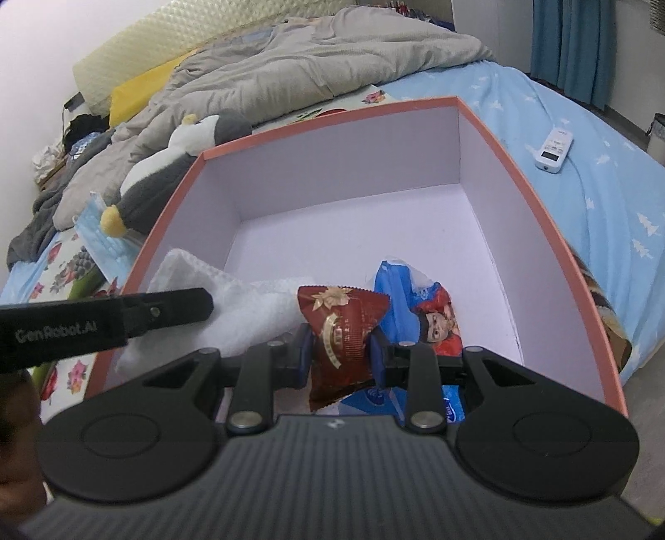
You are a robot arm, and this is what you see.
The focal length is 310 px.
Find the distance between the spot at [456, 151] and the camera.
about 319 mm
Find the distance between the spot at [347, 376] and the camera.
about 139 mm
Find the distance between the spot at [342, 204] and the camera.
about 380 mm
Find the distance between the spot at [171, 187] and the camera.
about 392 mm
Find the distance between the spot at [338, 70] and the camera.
about 594 mm
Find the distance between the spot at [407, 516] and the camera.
about 36 mm
